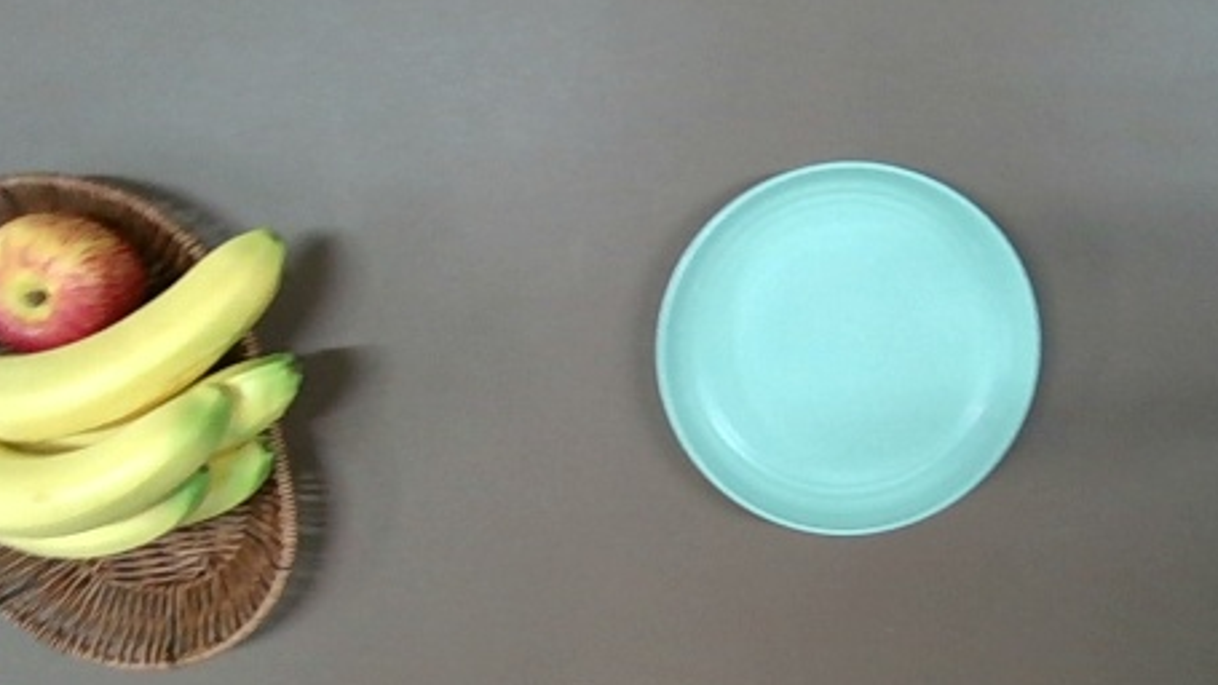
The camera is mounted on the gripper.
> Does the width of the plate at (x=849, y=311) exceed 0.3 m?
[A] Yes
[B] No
B
